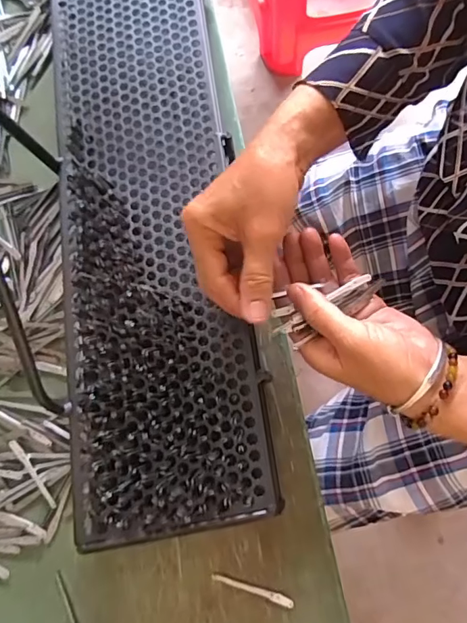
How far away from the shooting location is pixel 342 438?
19.31 inches

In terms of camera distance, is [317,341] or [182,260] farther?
[182,260]

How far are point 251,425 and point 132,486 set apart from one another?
94mm

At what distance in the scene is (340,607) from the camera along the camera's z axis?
38.7 centimetres

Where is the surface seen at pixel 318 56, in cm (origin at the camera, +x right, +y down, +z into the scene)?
(21.6, -64.5, 109.2)

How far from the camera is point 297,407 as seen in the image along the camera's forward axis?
16.31 inches

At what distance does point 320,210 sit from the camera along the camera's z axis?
47.9cm

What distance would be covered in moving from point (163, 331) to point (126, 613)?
232mm

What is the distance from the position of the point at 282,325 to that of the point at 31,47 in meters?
0.44

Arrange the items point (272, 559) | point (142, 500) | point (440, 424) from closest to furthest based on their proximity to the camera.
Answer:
point (440, 424)
point (142, 500)
point (272, 559)

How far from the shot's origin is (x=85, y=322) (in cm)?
38.2

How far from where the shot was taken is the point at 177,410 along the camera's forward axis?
1.203 feet

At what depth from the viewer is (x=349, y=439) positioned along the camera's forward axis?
0.49 metres

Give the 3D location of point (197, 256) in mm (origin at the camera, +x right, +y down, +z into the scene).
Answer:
(-22, -39, 315)

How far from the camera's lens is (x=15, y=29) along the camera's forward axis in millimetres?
531

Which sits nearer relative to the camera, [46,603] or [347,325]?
[347,325]

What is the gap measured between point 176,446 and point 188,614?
0.15 m

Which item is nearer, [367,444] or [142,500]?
[142,500]

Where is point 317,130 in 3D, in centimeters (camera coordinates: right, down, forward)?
(5.9, -12.7, 30.8)

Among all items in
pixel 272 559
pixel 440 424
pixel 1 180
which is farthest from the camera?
pixel 1 180

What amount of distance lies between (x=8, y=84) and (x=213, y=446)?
1.432ft

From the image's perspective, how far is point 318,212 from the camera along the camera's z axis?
1.571 feet

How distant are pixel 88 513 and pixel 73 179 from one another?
26.7cm
